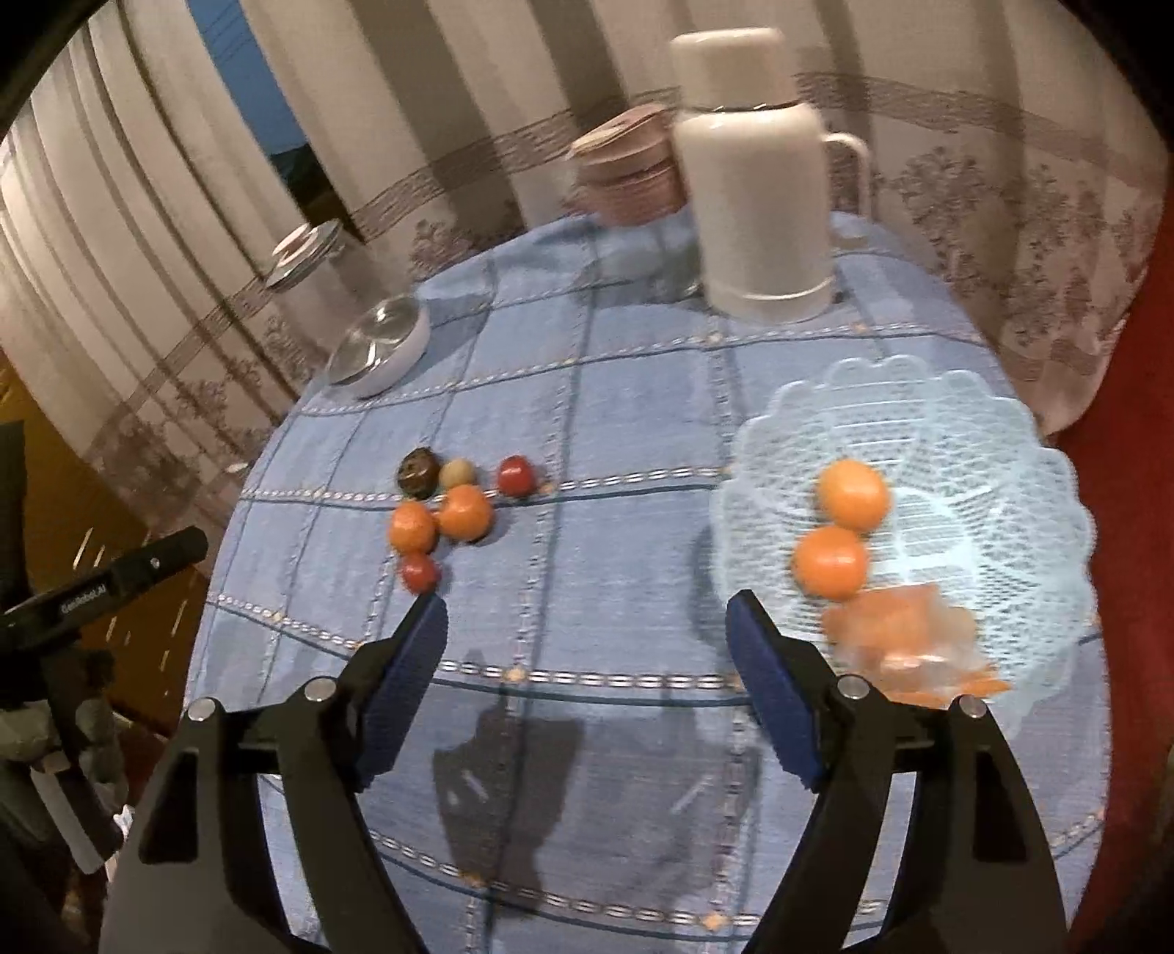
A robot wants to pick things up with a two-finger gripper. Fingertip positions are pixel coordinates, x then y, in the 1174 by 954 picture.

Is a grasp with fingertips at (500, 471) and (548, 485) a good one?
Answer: Yes

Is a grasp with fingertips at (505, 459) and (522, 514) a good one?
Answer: Yes

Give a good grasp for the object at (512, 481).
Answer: [[485, 473], [564, 484]]

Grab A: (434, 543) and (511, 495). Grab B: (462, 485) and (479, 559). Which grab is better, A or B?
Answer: B

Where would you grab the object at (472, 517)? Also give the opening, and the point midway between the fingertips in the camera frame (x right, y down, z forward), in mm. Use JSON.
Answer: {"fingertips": [[447, 561], [493, 476]], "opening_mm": 72, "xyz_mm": [-79, 27, 312]}

